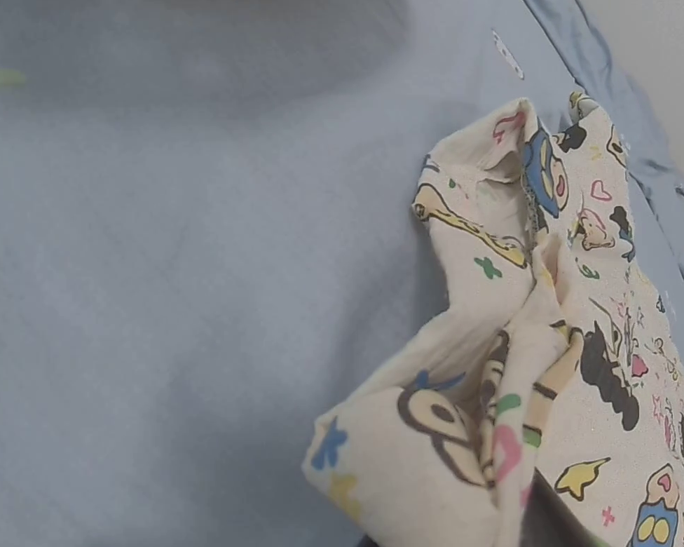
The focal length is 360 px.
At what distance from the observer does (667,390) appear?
0.23 meters

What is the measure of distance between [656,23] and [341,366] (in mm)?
1715

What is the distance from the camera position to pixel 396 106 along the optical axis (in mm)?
144

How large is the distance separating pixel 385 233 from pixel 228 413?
0.07 meters

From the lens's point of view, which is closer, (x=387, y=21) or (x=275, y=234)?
(x=275, y=234)

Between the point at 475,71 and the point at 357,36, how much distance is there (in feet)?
0.34

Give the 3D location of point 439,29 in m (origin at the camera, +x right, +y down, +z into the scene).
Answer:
(0.050, -0.153, 0.196)

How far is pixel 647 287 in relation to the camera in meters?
0.25

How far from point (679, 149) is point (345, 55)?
1.79 meters

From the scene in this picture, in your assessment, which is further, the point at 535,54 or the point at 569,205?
the point at 535,54

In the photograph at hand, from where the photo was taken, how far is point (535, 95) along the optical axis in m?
0.27

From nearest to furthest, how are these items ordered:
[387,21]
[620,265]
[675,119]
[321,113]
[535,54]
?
[321,113] → [387,21] → [620,265] → [535,54] → [675,119]

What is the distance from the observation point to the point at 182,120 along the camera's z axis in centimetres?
9.2

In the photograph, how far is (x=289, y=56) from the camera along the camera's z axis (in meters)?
0.12

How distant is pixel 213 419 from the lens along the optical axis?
0.07 meters

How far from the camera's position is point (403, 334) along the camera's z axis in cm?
10.7

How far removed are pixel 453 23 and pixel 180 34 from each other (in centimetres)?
19.6

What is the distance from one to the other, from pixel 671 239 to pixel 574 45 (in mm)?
414

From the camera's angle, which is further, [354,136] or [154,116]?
[354,136]

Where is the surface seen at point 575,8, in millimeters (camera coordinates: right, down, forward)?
(344, -445, 424)

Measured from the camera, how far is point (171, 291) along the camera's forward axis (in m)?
0.08

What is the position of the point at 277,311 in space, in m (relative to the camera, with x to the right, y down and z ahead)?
(-0.016, 0.009, 0.091)

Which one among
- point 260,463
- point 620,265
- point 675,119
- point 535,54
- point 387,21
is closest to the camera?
point 260,463
